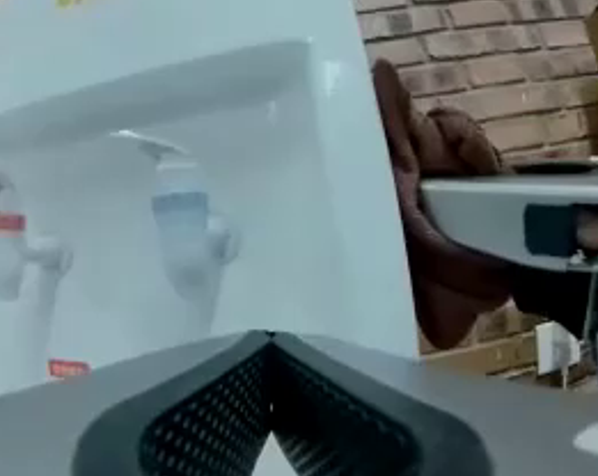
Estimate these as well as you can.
the blue tap at (179, 227) distance from lens (centimetres): 13
nearest pick (point (147, 321), the red tap at (8, 246)): red tap at (8, 246)
depth of point (457, 90) (centimetres): 54
true distance point (512, 342) to the red tap at (8, 246) (centimetres): 67
point (420, 60) observed depth (centimetres): 54
extra camera distance point (69, 330) compared to point (170, 1) (centimetres): 5
